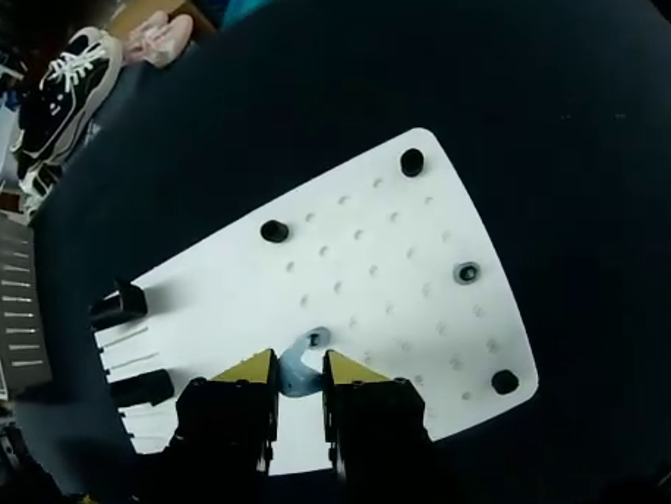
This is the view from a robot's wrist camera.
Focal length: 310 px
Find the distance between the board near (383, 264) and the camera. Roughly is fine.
15 cm
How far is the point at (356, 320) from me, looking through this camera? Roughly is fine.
15 cm
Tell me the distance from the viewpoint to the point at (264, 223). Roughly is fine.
16 cm
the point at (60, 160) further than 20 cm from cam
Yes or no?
yes
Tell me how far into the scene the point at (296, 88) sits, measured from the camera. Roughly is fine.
18 cm
